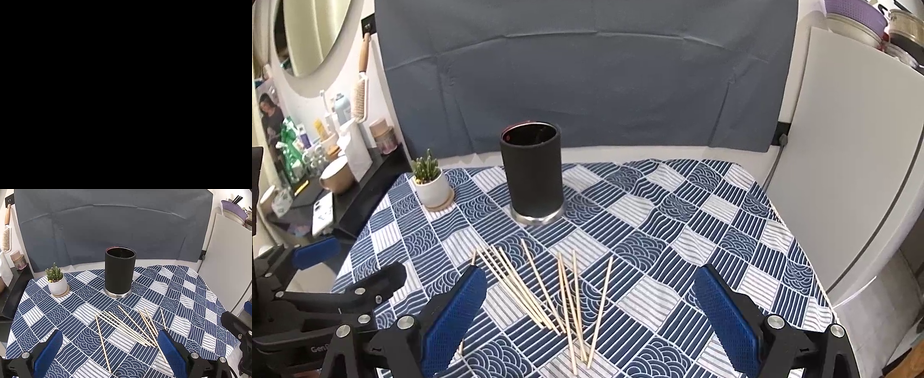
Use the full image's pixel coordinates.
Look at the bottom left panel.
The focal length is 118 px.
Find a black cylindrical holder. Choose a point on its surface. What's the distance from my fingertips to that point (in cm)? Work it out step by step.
Where the fingertips would meet: pixel (109, 328), depth ≈ 13.1 cm
Black cylindrical holder: pixel (119, 272), depth ≈ 37.8 cm
Forward = object depth - fingertip depth = 37.8 - 13.1 = 24.7 cm
Right of the fingertips ≈ 3.4 cm
Down from the fingertips ≈ -11.6 cm
Distance = √(forward² + right² + down²) = √(24.7² + 3.4² + (-11.6)²) = 27.5 cm
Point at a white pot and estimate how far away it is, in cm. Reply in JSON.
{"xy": [57, 283], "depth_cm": 39.5}
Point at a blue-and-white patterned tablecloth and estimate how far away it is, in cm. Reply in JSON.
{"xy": [79, 376], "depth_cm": 24.6}
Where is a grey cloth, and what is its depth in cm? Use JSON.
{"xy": [110, 222], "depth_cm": 47.6}
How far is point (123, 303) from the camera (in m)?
0.430
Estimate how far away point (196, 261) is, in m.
0.718
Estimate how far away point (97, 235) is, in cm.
51.3
